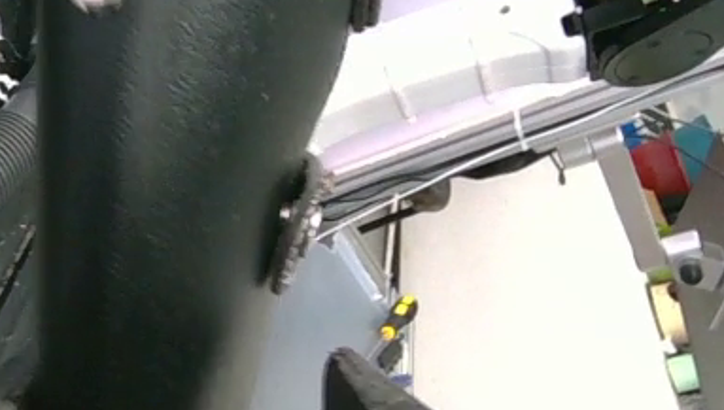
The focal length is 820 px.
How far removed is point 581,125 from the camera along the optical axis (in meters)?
0.85

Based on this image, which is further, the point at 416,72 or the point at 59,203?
the point at 416,72

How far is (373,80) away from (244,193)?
1.361 feet

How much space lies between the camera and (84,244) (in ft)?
0.36

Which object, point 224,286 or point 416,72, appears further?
point 416,72

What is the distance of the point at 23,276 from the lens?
0.49 m

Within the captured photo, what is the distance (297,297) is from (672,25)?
48.1 centimetres

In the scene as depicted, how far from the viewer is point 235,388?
130 millimetres

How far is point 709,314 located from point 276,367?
0.50m

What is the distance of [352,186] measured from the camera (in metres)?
0.92

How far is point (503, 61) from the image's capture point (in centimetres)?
51.0

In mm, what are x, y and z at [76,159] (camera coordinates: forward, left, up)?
(105, 38, 6)

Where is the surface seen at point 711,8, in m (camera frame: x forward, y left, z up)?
(0.462, -0.174, 0.099)

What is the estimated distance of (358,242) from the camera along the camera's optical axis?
104.9cm

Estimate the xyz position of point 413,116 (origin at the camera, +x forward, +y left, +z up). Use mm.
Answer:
(543, -30, 56)

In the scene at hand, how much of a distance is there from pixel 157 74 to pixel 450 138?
2.586 feet

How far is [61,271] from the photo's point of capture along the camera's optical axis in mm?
111

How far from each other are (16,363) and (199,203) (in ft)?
0.13

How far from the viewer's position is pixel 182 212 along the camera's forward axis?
0.361ft
